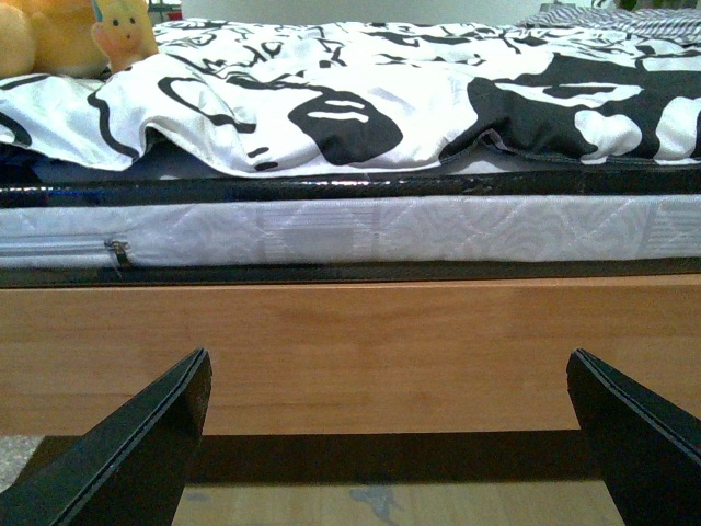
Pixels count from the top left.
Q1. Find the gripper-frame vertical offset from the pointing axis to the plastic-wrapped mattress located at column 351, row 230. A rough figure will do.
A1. down: 6 centimetres

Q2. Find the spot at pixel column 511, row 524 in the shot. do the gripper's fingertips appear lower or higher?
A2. higher

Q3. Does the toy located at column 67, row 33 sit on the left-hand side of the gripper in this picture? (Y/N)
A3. Y

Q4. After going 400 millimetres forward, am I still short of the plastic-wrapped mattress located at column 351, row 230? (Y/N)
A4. N

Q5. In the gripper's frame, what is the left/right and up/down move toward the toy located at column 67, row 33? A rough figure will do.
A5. left: 23 centimetres; up: 6 centimetres

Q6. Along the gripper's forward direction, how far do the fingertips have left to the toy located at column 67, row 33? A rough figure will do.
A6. 31 centimetres

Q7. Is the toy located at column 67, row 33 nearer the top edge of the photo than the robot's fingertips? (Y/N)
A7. Y

